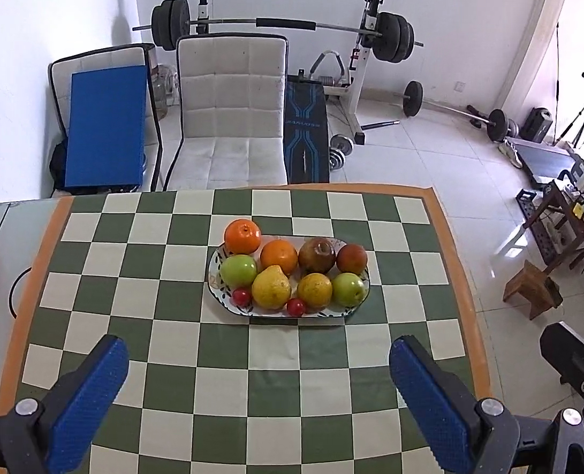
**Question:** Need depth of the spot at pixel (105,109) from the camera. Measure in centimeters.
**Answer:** 94.6 cm.

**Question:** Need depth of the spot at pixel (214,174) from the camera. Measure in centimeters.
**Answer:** 112.9 cm.

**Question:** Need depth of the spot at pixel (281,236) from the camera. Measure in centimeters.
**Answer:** 59.8 cm.

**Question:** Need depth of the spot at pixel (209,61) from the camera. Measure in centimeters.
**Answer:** 102.8 cm.

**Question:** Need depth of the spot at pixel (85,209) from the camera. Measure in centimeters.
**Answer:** 60.8 cm.

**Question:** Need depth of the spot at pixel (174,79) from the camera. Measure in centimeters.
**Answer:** 205.3 cm.

